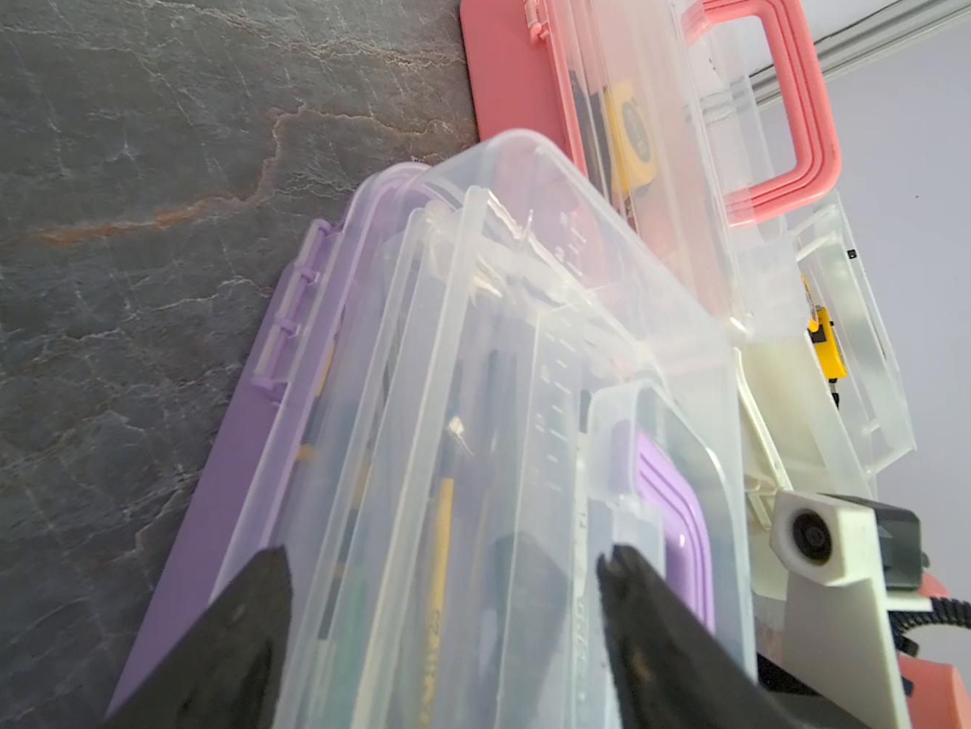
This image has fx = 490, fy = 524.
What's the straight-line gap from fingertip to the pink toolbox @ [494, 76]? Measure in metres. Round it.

0.27 metres

